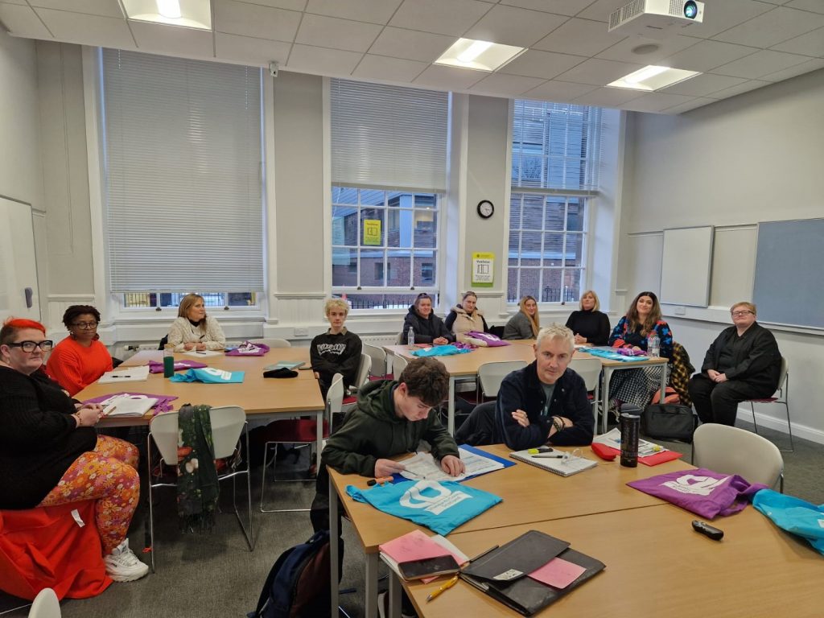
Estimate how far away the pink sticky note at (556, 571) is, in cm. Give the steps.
Endpoints: (528, 575), (585, 568)
True size ≈ 15.8 cm
Apparent size = sqrt((585 - 528)^2 + (575 - 568)^2) = 57 px
Focal length ≈ 490 px
Distance = focal length * true size / apparent size = 490 * 15.8 / 57 = 135.8 cm
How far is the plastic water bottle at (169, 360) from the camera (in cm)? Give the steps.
Endpoints: (168, 344), (168, 377)
True size ≈ 24.8 cm
Apparent size = 377 - 344 = 33 px
Distance = focal length * true size / apparent size = 490 * 24.8 / 33 = 368.2 cm
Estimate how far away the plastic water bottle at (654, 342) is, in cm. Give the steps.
Endpoints: (654, 331), (653, 357)
True size ≈ 26.0 cm
Apparent size = sqrt((654 - 653)^2 + (357 - 331)^2) = 26 px
Distance = focal length * true size / apparent size = 490 * 26.0 / 26 = 490.0 cm
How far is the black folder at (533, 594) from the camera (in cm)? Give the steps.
Endpoints: (461, 575), (605, 565)
True size ≈ 39.3 cm
Apparent size = sqrt((605 - 461)^2 + (575 - 565)^2) = 144 px
Distance = focal length * true size / apparent size = 490 * 39.3 / 144 = 133.7 cm
